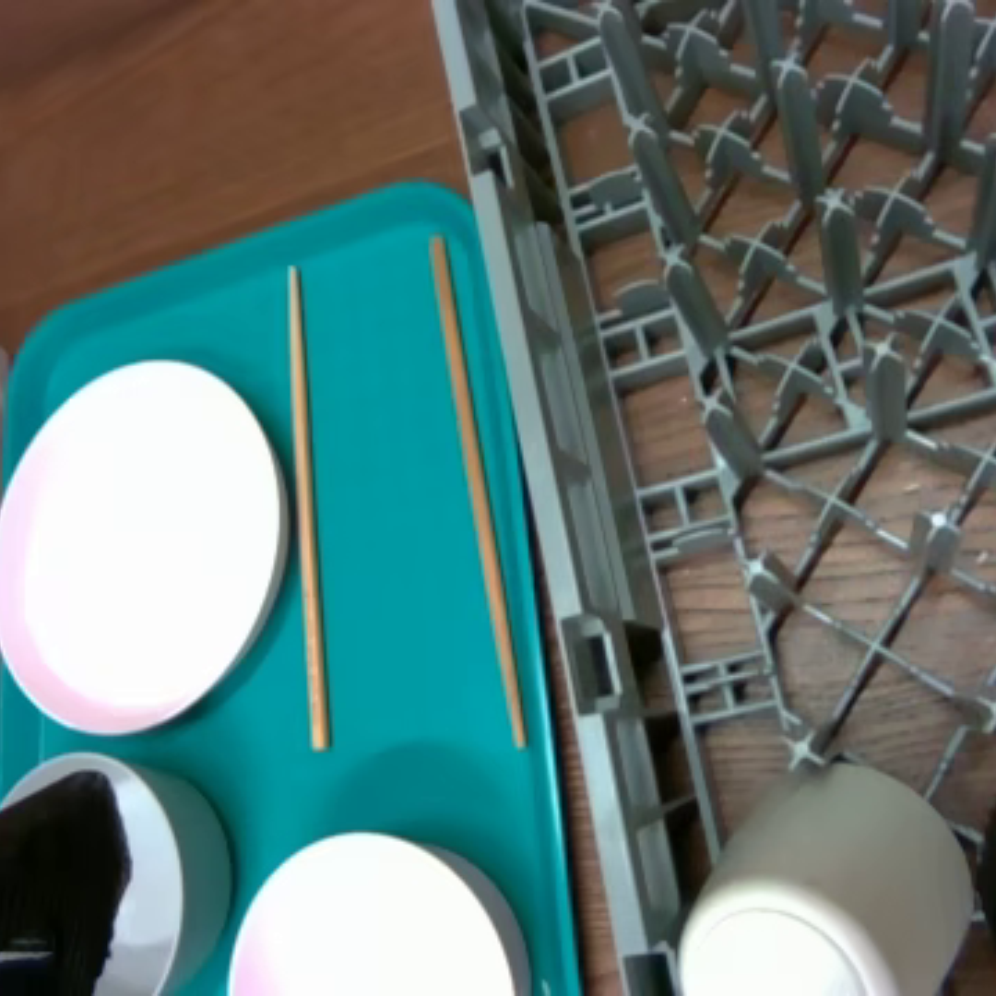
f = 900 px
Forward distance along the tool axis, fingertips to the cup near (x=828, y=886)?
Approx. 0.091 meters
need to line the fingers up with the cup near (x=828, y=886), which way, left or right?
Right
